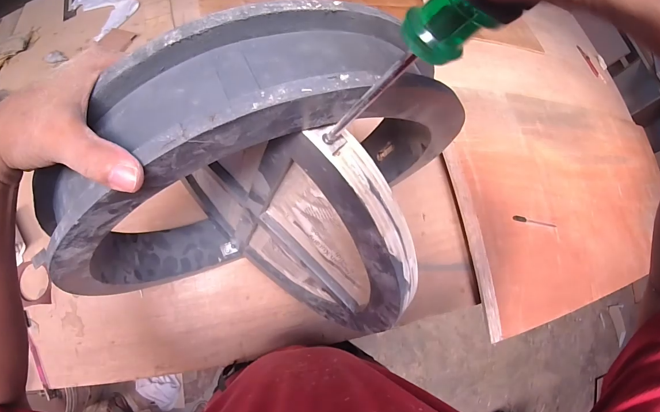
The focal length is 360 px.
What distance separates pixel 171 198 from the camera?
0.651 m

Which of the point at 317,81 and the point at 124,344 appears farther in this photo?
the point at 124,344

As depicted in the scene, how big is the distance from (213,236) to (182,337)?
0.192 meters

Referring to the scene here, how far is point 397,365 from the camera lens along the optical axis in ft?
4.648

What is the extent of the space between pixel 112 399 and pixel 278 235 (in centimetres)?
134.4

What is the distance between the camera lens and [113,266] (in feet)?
1.279

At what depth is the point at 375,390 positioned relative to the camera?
29.2 centimetres

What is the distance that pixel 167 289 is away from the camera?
58.7cm

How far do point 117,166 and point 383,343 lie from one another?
1.447 meters

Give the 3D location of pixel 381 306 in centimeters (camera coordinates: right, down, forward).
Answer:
(5.1, 9.7, 33.4)

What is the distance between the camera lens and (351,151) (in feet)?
0.795

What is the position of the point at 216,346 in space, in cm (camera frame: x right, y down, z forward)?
(-20.3, 24.8, 57.4)

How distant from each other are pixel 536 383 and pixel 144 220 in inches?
77.22

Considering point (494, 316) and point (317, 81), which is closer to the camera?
point (317, 81)

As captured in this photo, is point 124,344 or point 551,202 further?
point 551,202

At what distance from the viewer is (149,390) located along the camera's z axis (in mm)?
1147

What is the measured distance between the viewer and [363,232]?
0.264 metres

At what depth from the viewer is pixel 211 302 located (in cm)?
59.8

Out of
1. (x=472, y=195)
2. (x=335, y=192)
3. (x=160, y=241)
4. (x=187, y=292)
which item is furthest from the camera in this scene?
(x=472, y=195)

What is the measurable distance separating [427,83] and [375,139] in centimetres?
30.1

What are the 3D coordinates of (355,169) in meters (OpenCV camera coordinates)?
(0.017, -0.025, 0.240)

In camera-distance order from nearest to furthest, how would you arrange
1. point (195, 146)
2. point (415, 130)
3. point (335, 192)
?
point (195, 146)
point (335, 192)
point (415, 130)

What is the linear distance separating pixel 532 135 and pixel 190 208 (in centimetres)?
87.8
